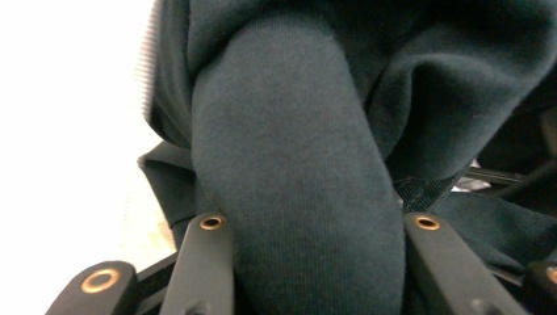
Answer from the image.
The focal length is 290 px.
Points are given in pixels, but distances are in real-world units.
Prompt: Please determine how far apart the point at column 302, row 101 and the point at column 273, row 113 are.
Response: 0.7 cm

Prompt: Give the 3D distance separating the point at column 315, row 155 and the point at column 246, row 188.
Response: 1.8 cm

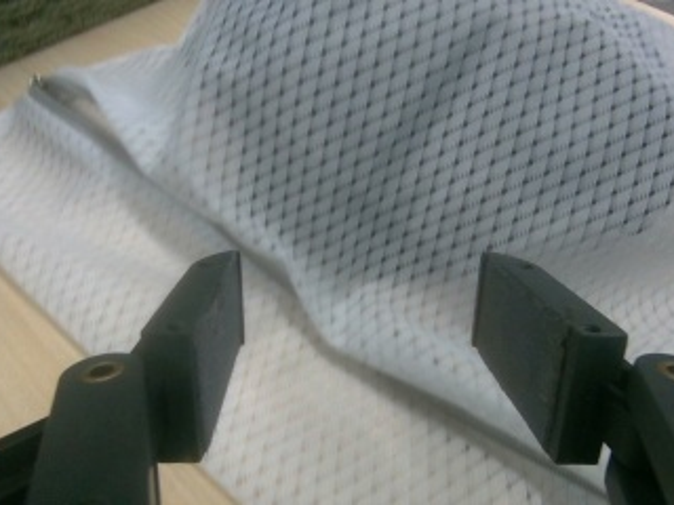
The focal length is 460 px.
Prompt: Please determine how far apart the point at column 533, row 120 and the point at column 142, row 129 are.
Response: 15.4 cm

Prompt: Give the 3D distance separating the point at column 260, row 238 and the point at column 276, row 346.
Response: 4.2 cm

